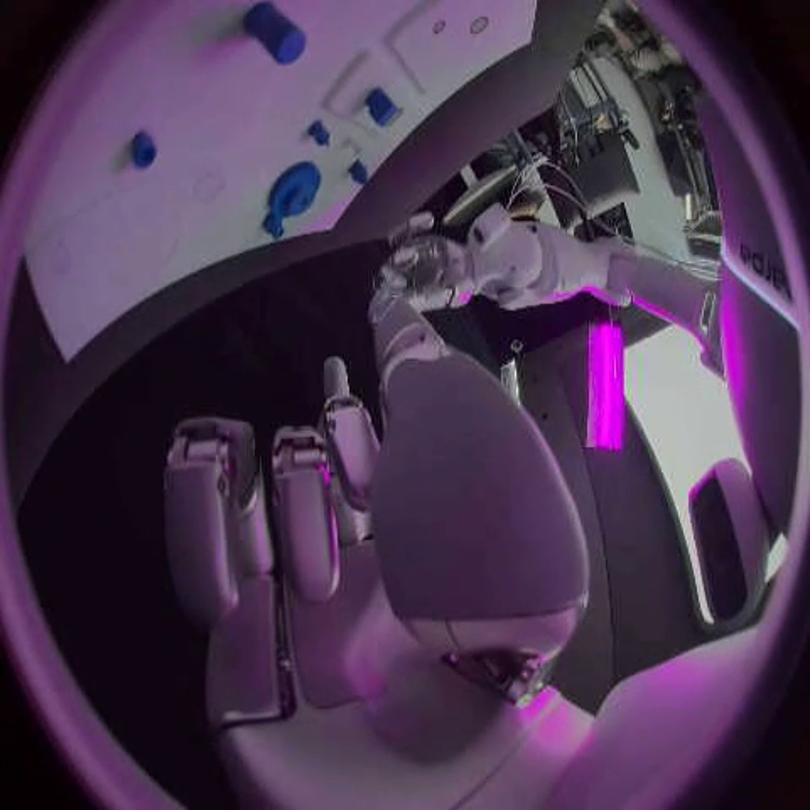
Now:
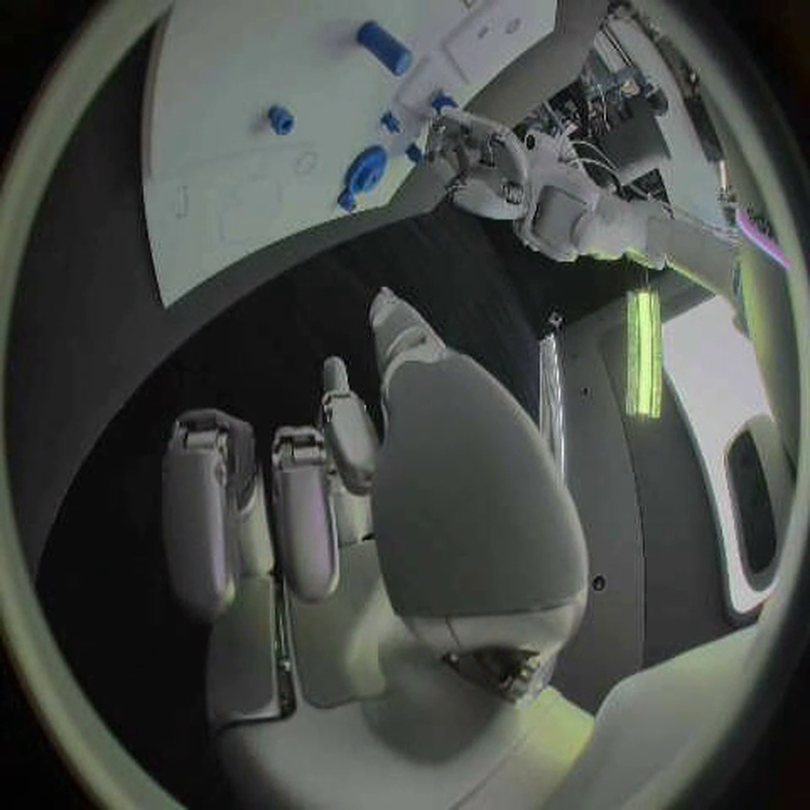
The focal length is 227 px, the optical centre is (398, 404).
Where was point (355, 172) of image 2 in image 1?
[279, 193]
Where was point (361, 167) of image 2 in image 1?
[287, 187]
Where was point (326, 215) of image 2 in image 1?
[250, 242]
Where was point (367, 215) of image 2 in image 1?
[305, 240]
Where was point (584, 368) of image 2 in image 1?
[544, 394]
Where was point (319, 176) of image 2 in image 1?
[231, 200]
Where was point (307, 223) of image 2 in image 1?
[227, 252]
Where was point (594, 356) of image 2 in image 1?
[554, 382]
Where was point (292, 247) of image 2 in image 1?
[216, 277]
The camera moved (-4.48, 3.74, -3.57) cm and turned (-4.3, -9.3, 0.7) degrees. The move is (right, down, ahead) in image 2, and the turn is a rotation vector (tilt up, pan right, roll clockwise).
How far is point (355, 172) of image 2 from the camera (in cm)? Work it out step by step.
Same point in image 1: (279, 193)
Lens distortion: too large to triangulate
Depth ≈ 21.1 cm
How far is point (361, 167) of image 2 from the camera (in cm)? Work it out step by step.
Same point in image 1: (287, 187)
Lens distortion: too large to triangulate
Depth ≈ 21.1 cm
